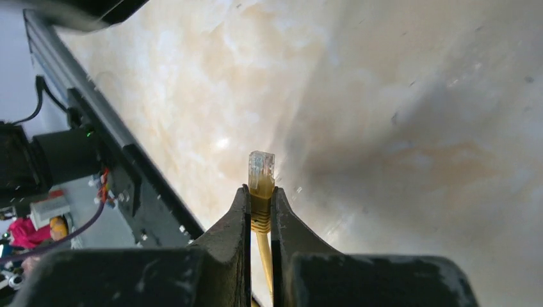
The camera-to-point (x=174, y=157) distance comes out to 24.5 cm.
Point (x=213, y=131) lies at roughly 19.5 cm from the camera.
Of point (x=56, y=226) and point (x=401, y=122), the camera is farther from point (x=56, y=226).
